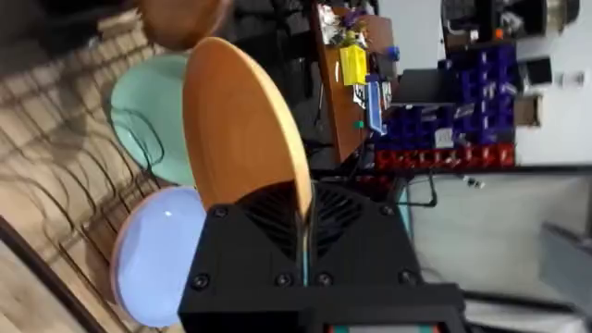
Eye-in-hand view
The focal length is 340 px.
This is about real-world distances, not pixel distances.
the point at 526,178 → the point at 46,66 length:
269.0 cm
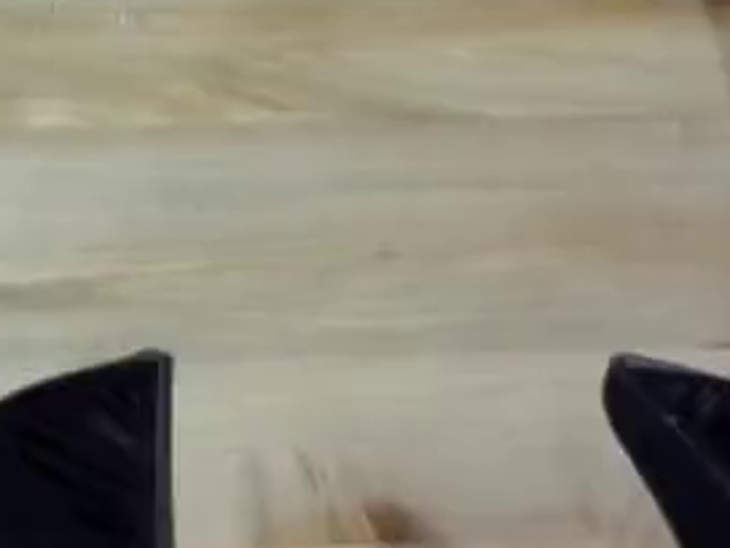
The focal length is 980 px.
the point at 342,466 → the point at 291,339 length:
6.7 cm
